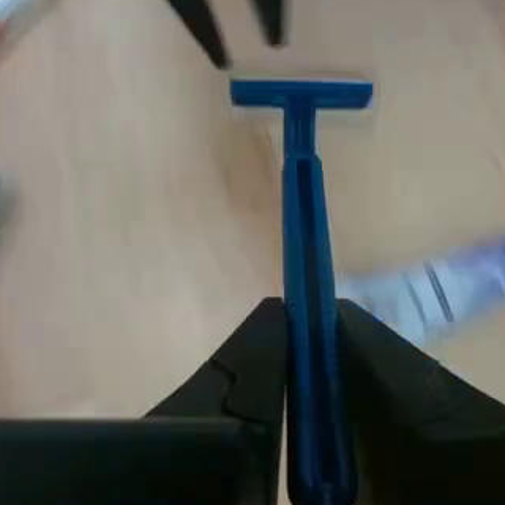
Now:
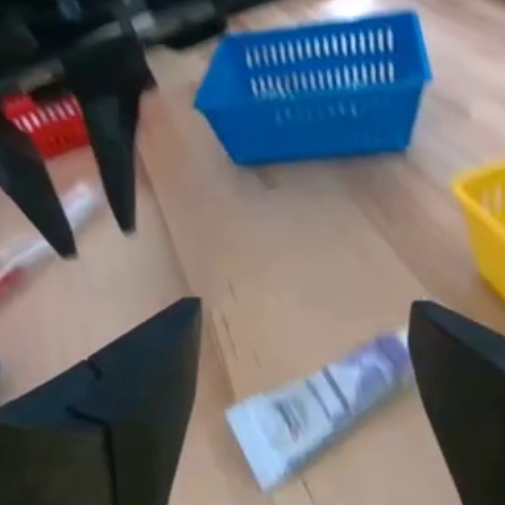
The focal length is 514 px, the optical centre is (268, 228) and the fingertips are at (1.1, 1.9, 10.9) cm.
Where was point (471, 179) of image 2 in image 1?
out of view
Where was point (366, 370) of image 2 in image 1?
[482, 281]
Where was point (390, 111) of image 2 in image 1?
out of view
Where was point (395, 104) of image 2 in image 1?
out of view
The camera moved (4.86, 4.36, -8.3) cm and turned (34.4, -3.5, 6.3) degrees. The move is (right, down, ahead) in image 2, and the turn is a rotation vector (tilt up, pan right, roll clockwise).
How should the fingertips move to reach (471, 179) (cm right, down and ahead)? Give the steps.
In image 1: out of view, so can't triangulate
Depth ≈ 23.4 cm
Right of the camera = (x − centre x) × depth ÷ focal length = (471 − 268) × 23.4 ÷ 514 = 9.2 cm
Down from the camera = (y − centre y) × depth ÷ focal length = (179 − 228) × 23.4 ÷ 514 = -2.2 cm
Offset = (right, down, depth) − fingertips = (9.2, -2.2, 23.4) − (1.1, 1.9, 10.9) = (8.1, -4.1, 12.5) cm
Would the fingertips close on that exact spot? no
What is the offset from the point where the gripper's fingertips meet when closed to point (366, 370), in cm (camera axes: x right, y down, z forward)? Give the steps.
In image 1: (482, 281)
Lens distortion: small
With the camera's turn undone = (482, 281) rotated by (-34.4, 3.5, -6.3) degrees = (616, 633)
Parallax in y = 633 − 370 = 263 px
Pixels from centre = 633 − 228 = 405 px
Depth = (focal length × move down − pixels from centre × move ahead) ÷ parallax = (514 × 4.36 − 405 × (-8.3)) ÷ 263 = (2241.04 − (-3361.5)) ÷ 263 = 5602.54 ÷ 263 = 21.3 cm
Right of the camera = (x − centre x) × depth ÷ focal length = (366 − 268) × 21.3 ÷ 514 = 4.1 cm
Down from the camera = (y − centre y) × depth ÷ focal length = (370 − 228) × 21.3 ÷ 514 = 5.9 cm
Offset = (right, down, depth) − fingertips = (4.1, 5.9, 21.3) − (1.1, 1.9, 10.9) = (3.0, 4.0, 10.4) cm
Would the fingertips close on that exact spot? no
